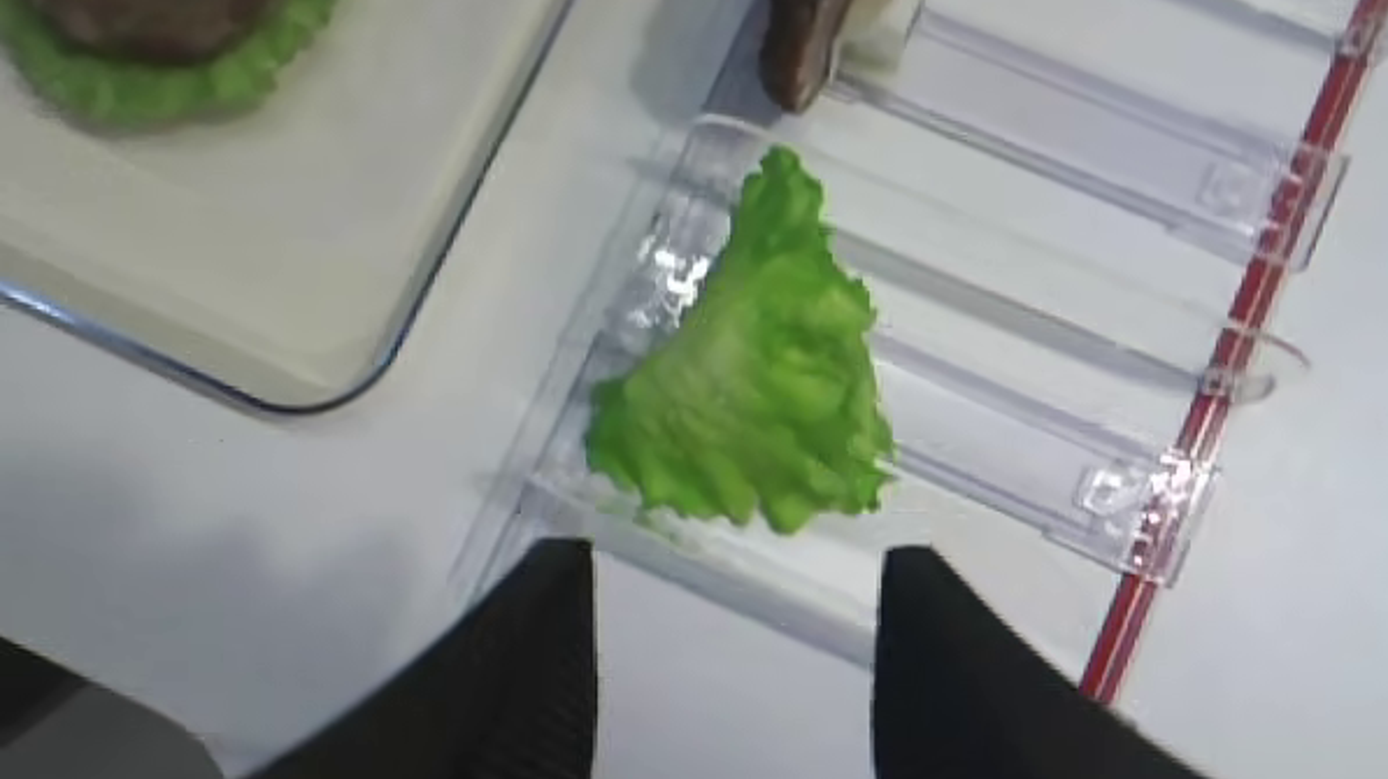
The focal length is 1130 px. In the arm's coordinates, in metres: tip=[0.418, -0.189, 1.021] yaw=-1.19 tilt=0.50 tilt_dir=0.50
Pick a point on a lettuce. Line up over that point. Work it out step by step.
Lettuce: pixel (749, 361)
Where the gripper would land: (785, 538)
Offset right in the picture ≈ -0.009 m
Offset up in the picture ≈ 0.043 m
Picture right, in the arm's axes = (cos(yaw), sin(yaw)) = (cos(-1.19), sin(-1.19)) = (0.372, -0.928)
Picture up, in the arm's axes = (-sin(yaw), cos(yaw)) = (0.928, 0.372)
Move = offset right * picture right + offset up * picture up = -0.009 * (0.372, -0.928) + 0.043 * (0.928, 0.372) = (0.037, 0.024) m
New position = tip + move = (0.418, -0.189) + (0.037, 0.024) = (0.455, -0.165) m
Distance to move = sqrt(0.037^2 + 0.024^2) = 0.044 m
Lined up already (within 0.02 m)? 0.044 >= 0.02, so no
